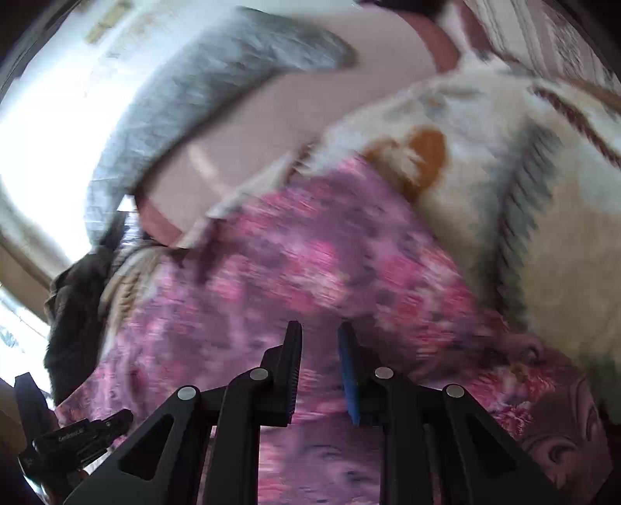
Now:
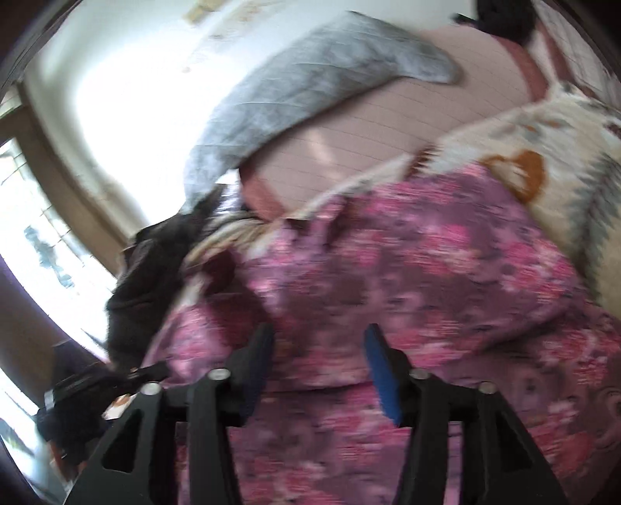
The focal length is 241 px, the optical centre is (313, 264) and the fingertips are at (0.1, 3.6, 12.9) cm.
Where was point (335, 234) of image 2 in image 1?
[208, 263]
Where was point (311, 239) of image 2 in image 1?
[188, 272]
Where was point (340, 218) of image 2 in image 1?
[212, 244]
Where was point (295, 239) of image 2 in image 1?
[177, 272]
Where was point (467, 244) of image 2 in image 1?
[335, 266]
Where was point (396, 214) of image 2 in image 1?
[263, 233]
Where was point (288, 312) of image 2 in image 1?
[173, 358]
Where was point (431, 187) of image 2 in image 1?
[298, 195]
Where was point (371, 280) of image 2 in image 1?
[235, 319]
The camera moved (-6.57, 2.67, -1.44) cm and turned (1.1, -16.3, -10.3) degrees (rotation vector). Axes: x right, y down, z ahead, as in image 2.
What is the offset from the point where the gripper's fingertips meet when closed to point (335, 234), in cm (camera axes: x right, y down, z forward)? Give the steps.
Same point in image 1: (208, 263)
Lens distortion: too large to triangulate
Depth by eye: about 27.6 cm
Right of the camera: about 2.5 cm
Down from the camera: about -3.6 cm
Offset = (right, down, depth) - fingertips = (2.5, -3.6, 27.6) - (0.1, 3.6, 12.9) = (2.4, -7.2, 14.7) cm
If I closed now, would that point be between the fingertips? no
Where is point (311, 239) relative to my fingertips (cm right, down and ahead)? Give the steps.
Same point in image 1: (188, 272)
Lens distortion: too large to triangulate
Depth by eye: about 29.6 cm
Right of the camera = (x - centre x) * depth / focal length = (311 - 313) * 29.6 / 241 = -0.2 cm
Down from the camera = (y - centre y) * depth / focal length = (239 - 264) * 29.6 / 241 = -3.1 cm
Offset = (right, down, depth) - fingertips = (-0.2, -3.1, 29.6) - (0.1, 3.6, 12.9) = (-0.3, -6.7, 16.7) cm
If I closed now, would that point be between the fingertips? no
